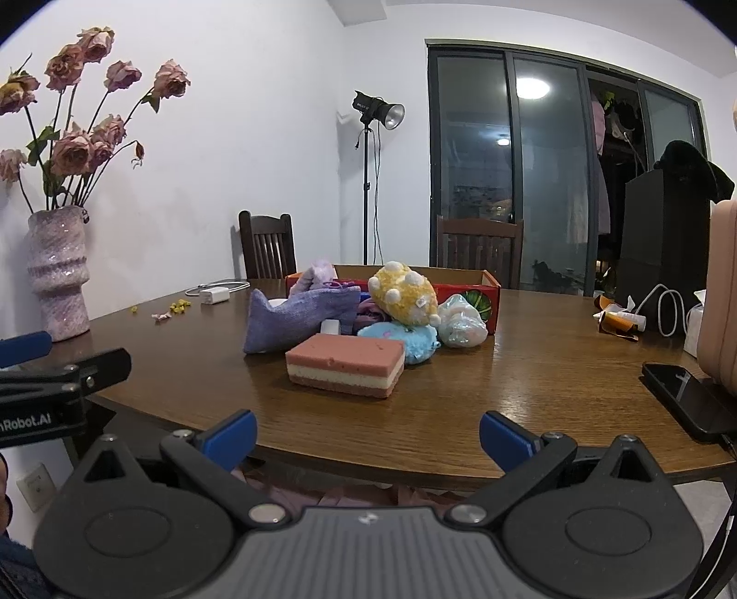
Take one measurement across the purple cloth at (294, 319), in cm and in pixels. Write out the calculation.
Physical span ≈ 12.7 cm
Edge pixels: (247, 321), (355, 318)
Span in pixels = sqrt((355 - 247)^2 + (321 - 318)^2) = 108 px
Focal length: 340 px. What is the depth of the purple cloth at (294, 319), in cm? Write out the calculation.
Depth = focal length * physical span / span in pixels = 340 * 12.7 / 108 = 40.0 cm
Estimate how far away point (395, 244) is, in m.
2.16
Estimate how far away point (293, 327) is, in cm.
36.8
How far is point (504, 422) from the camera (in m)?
0.12
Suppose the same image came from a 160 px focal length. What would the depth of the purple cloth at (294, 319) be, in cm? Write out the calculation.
Depth = focal length * physical span / span in pixels = 160 * 12.7 / 108 = 18.8 cm
